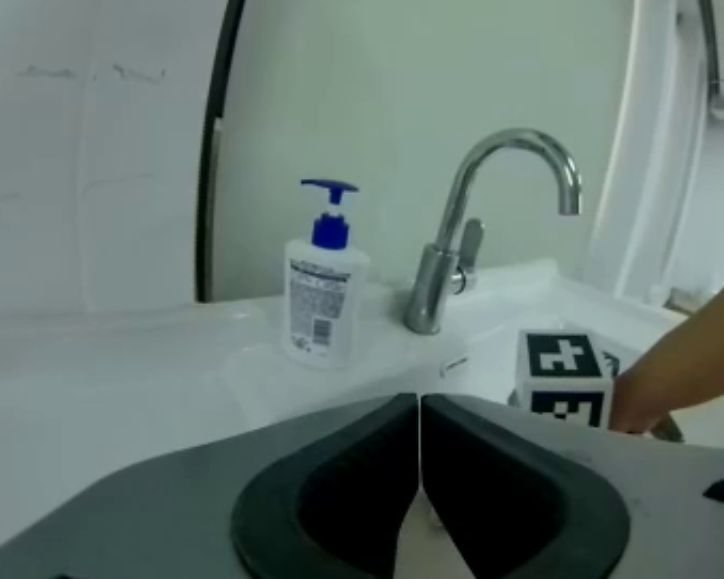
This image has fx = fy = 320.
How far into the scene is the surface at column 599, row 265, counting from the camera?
123.7 centimeters.

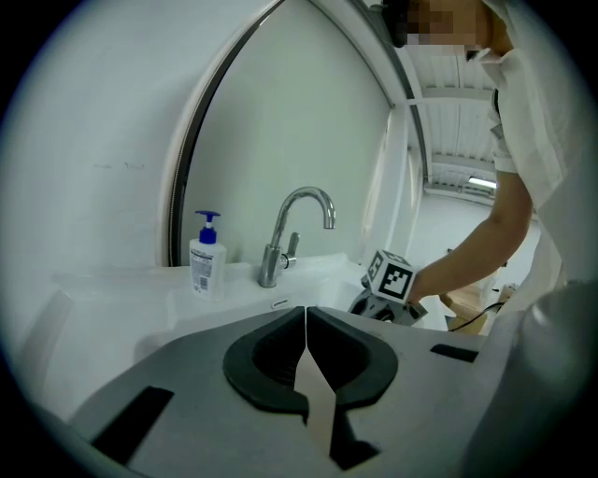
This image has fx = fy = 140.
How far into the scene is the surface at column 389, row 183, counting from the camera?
125.3 centimeters.

